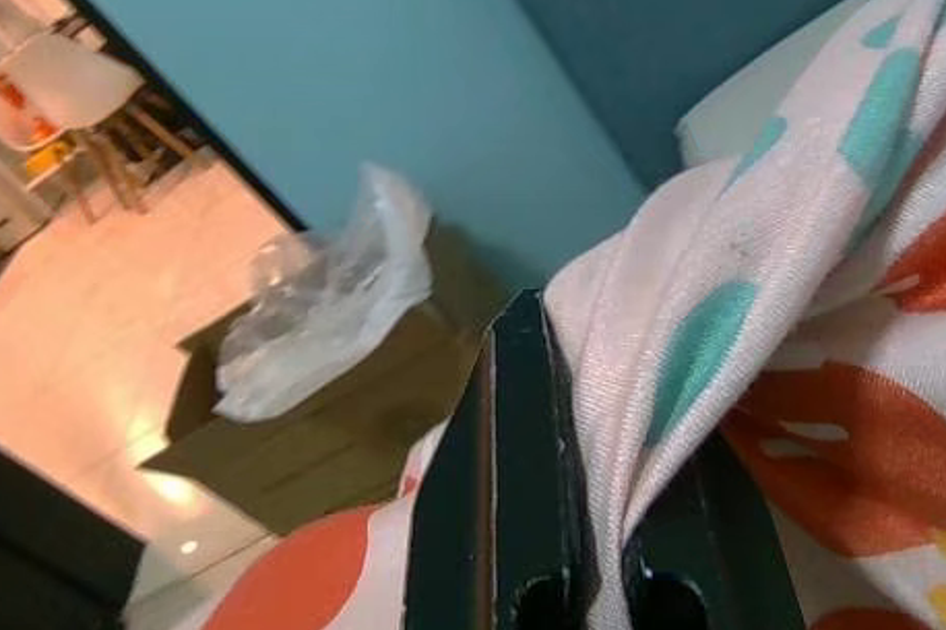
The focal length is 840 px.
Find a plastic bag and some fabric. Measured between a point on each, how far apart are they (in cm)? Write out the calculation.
Plastic bag: pixel (331, 300), depth ≈ 97.1 cm
Fabric: pixel (899, 298), depth ≈ 8.4 cm
Gap across the image ≈ 24.5 cm
Depth gap = 97.1 - 8.4 = 88.7 cm
Straight-line distance = √(gap across the image² + depth gap²) = √(24.5² + 88.7²) = 92.0 cm
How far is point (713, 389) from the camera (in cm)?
7.1
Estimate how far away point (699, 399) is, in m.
0.071
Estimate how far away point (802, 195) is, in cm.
7.4
